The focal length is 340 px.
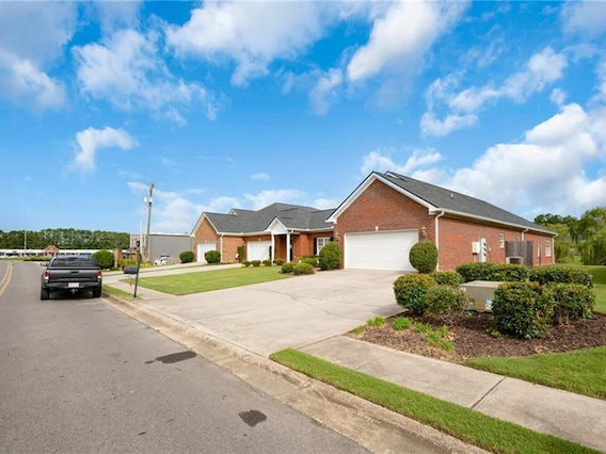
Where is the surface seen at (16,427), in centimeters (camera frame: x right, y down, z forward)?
(-299, 210, 354)

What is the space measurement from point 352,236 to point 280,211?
12.7 m

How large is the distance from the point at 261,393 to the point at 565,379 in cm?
382

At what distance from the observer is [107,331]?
7.75m

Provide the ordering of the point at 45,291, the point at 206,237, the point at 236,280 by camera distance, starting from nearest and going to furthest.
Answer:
the point at 45,291, the point at 236,280, the point at 206,237

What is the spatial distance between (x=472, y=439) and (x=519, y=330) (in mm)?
3618

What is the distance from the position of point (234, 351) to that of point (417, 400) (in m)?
3.38

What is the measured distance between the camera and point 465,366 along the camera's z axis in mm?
4905

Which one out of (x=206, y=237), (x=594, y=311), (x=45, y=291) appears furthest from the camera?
(x=206, y=237)

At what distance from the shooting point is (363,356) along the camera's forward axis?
544 cm

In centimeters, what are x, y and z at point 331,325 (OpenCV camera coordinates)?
(64, 223, 761)

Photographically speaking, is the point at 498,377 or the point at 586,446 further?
the point at 498,377

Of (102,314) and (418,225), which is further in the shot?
(418,225)

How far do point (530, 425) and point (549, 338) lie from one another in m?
3.31

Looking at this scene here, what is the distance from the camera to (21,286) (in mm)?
18347

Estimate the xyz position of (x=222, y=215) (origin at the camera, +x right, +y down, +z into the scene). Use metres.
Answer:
(-8.87, -1.21, 37.31)

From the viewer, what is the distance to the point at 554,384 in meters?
4.12

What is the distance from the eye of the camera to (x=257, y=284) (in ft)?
51.5

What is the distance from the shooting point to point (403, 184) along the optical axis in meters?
19.5

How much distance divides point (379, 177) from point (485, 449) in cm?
1775

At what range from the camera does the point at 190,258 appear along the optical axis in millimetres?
37799

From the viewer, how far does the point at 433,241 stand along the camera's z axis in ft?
55.9
